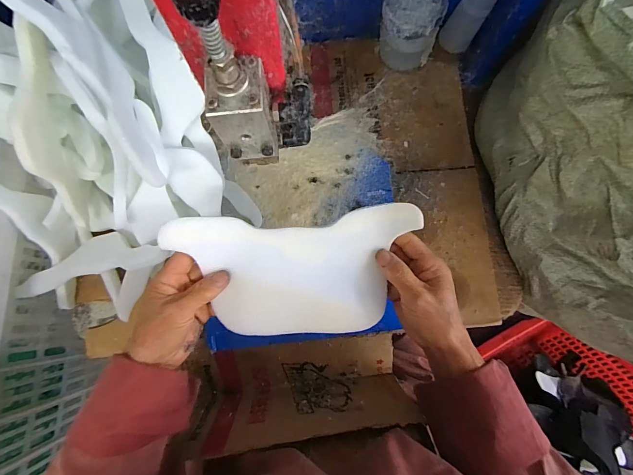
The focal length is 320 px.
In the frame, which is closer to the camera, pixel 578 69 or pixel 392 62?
pixel 578 69

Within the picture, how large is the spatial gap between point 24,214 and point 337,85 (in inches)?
19.32

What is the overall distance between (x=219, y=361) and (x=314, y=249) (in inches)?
10.40

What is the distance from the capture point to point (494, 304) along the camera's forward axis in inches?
18.81

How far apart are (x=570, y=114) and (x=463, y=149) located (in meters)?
0.17

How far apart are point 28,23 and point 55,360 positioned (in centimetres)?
46.7

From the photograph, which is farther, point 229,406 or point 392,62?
point 392,62

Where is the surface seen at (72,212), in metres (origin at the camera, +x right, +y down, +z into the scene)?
(-0.313, -0.031, 0.405)

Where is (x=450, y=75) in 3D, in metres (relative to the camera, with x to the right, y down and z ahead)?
(0.219, -0.264, 0.551)

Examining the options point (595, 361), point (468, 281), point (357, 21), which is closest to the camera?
point (468, 281)

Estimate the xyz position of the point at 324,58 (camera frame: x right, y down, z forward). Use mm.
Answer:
(11, -300, 560)

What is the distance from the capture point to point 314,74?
1.820 ft

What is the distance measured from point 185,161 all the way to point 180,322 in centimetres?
19.1

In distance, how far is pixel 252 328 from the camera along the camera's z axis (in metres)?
0.35

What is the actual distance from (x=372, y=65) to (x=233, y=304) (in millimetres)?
453

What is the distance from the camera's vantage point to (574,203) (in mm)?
410

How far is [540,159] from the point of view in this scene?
1.343 ft

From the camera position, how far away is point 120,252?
1.312 ft

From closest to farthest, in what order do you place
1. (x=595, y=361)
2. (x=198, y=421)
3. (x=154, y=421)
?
(x=154, y=421)
(x=198, y=421)
(x=595, y=361)

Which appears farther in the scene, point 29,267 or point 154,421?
point 29,267

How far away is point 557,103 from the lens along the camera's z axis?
36.6cm

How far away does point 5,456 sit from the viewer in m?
0.41

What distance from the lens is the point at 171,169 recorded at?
379 mm
